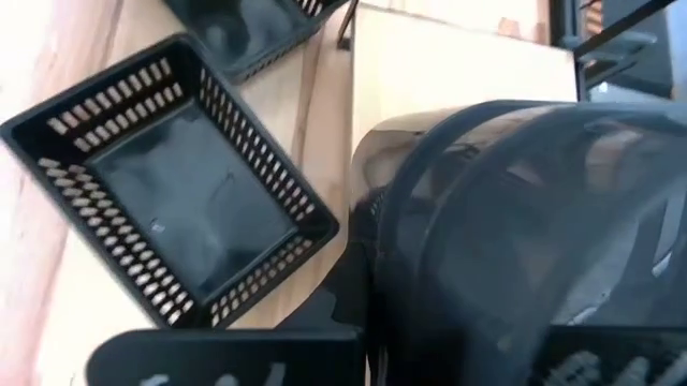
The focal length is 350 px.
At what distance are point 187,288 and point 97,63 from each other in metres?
0.170

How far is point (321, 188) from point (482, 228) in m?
0.206

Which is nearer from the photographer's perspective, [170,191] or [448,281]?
[448,281]

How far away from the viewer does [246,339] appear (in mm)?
35

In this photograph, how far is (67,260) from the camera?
220 millimetres

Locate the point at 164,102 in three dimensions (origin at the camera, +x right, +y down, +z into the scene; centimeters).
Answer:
(-12.4, -6.5, 24.1)

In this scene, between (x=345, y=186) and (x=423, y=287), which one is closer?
(x=423, y=287)

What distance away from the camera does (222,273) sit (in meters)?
0.240

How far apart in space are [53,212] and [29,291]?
0.049 m

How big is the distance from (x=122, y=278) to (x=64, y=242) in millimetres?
73

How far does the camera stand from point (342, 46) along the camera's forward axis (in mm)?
297

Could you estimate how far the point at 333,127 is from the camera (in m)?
0.283

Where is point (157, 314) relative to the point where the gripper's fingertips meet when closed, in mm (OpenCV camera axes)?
(-111, 47, 79)

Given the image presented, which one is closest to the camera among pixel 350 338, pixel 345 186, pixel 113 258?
pixel 350 338

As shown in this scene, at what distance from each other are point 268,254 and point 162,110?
12.6cm

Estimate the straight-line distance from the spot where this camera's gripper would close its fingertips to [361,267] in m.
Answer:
0.026

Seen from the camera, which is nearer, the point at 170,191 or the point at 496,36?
the point at 170,191

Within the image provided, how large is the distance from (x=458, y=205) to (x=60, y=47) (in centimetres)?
29.2

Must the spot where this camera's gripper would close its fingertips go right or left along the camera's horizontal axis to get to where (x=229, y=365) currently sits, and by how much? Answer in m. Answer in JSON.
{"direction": "left", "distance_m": 0.022}

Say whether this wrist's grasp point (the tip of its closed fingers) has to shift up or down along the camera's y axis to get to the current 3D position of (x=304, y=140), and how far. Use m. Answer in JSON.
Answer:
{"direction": "up", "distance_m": 0.061}

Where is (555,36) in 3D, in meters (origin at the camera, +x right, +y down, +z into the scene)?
(0.216, -0.160, 0.348)

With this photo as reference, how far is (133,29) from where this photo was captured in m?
0.252

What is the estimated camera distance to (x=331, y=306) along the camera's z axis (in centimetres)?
6.5

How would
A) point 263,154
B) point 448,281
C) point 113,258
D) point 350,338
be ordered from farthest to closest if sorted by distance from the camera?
1. point 263,154
2. point 113,258
3. point 448,281
4. point 350,338

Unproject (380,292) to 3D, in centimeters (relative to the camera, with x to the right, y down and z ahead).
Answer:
(0.9, 2.4, 8.5)

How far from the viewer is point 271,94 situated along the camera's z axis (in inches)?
10.72

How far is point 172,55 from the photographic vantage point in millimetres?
217
